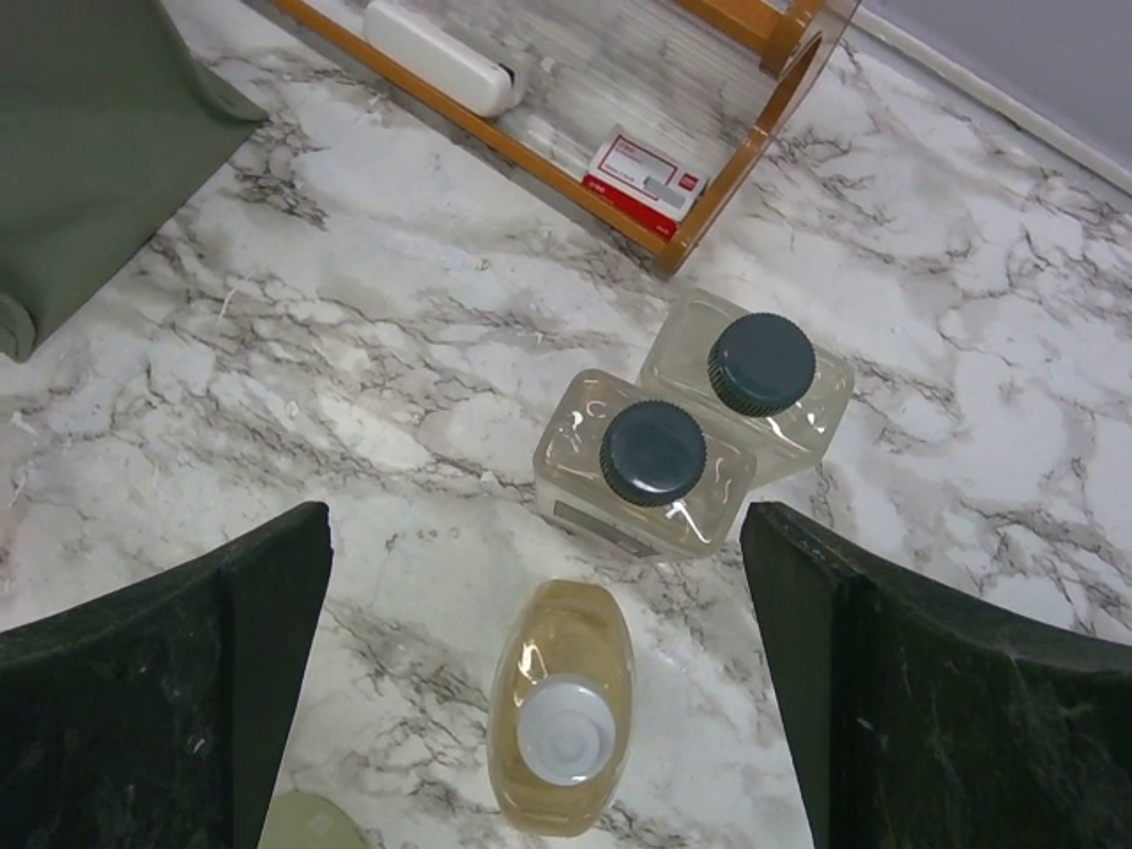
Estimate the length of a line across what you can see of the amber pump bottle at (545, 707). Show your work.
Real span ≈ 4.9 cm
Edges: (490, 704), (630, 712)
Apparent span = √((630 − 490)² + (712 − 704)²) = 140 px
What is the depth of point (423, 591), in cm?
39.2
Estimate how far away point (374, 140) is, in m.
0.451
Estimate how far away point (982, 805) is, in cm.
6.9
